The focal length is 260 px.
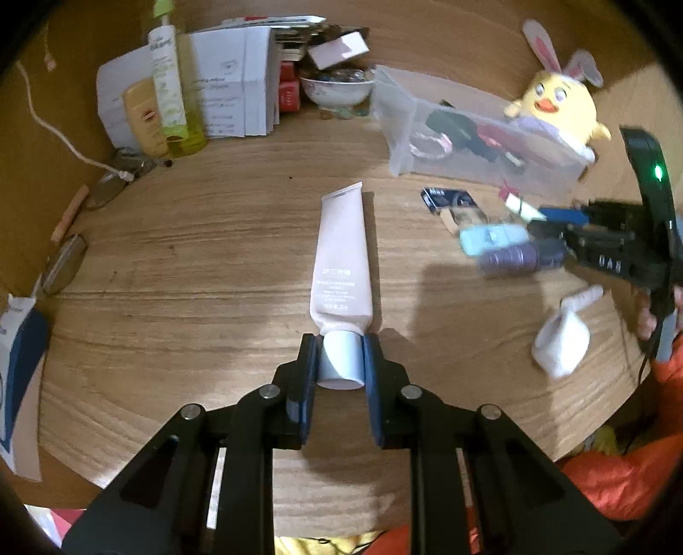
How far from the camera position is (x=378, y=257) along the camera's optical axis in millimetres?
170

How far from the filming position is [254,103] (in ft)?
0.73

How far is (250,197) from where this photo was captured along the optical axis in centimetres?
19.8

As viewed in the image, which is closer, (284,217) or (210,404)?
(210,404)

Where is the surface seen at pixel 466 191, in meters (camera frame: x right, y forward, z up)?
(0.124, 0.230, 0.084)

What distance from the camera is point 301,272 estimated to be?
0.16 metres

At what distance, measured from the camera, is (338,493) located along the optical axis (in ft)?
0.29

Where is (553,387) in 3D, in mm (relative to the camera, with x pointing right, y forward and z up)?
(140, 119, -74)

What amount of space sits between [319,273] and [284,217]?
0.07 meters

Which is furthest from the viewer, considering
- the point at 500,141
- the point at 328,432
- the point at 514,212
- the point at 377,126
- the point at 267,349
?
the point at 377,126

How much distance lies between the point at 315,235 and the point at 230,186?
0.10 metres

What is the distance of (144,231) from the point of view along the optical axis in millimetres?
171

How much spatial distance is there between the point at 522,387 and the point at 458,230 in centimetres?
12.1

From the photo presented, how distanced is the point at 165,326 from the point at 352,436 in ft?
0.40

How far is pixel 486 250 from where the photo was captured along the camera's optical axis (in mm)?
167

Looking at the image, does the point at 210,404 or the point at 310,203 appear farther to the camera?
the point at 310,203

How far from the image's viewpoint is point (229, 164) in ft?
0.74

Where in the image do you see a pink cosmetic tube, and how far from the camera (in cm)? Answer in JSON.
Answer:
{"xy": [341, 260], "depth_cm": 15.1}
